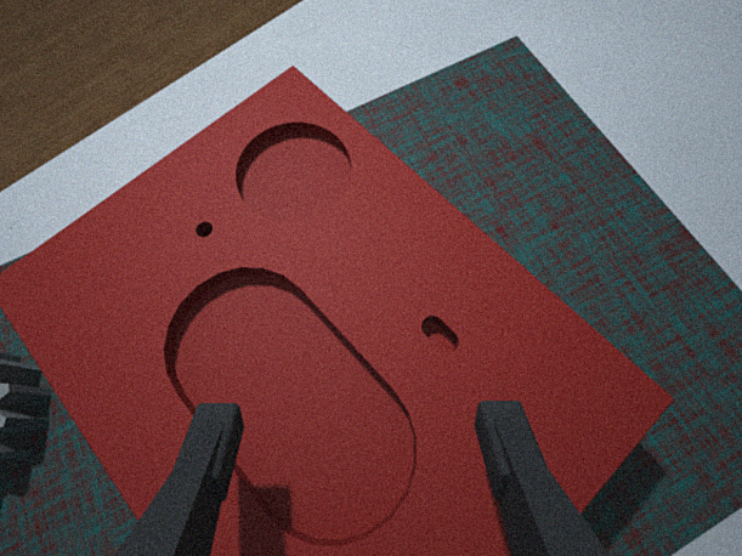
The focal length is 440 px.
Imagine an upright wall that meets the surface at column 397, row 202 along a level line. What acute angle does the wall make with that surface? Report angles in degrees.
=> approximately 90°
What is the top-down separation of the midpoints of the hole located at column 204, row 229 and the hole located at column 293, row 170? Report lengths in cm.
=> approximately 4.0 cm
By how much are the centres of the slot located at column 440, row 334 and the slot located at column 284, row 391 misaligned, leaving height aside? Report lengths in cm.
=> approximately 5.3 cm
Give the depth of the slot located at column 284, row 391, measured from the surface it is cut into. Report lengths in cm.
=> approximately 0.8 cm
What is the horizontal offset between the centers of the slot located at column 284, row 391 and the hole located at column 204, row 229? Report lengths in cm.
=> approximately 6.5 cm
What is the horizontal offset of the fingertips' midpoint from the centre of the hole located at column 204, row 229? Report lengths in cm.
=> approximately 8.5 cm
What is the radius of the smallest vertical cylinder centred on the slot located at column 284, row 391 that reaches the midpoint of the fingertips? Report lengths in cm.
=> approximately 2.5 cm
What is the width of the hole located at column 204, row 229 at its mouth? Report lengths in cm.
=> approximately 0.6 cm
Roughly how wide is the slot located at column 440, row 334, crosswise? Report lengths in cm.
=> approximately 0.8 cm
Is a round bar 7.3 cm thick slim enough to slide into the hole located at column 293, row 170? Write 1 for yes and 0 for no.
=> 0
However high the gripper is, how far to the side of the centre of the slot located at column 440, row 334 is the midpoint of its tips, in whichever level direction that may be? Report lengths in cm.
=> approximately 3.7 cm
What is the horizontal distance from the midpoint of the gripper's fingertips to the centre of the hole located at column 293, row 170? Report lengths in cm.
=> approximately 9.2 cm
